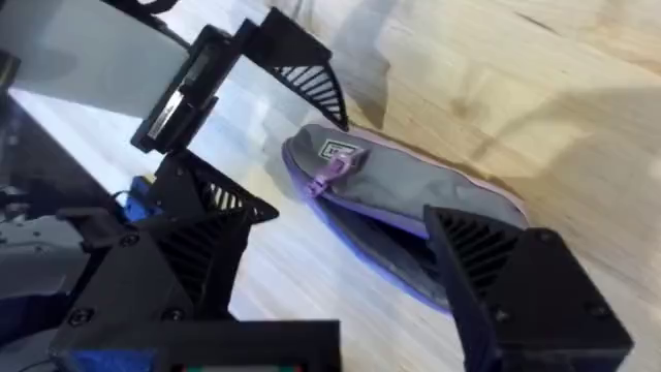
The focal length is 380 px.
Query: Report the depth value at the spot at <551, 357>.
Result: 100 mm, roughly.
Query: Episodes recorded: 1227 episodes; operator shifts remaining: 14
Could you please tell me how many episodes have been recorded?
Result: So far, 1227 episodes have been recorded.
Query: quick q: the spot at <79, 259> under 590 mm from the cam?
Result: yes
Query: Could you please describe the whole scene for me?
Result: A grey fabric pouch with purple trim and a purple pull tab lies on a pale wooden surface. Black gripper fingers with slotted sides reach in from the lower part of the view, and another black gripper is at the upper left. Pale robot arm parts can be seen along the left side.
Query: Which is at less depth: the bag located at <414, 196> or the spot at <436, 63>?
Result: Looks like the bag located at <414, 196>.
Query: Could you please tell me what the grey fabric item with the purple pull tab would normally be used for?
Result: Holding small items, such as pens.
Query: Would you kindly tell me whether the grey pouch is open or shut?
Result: It is open.
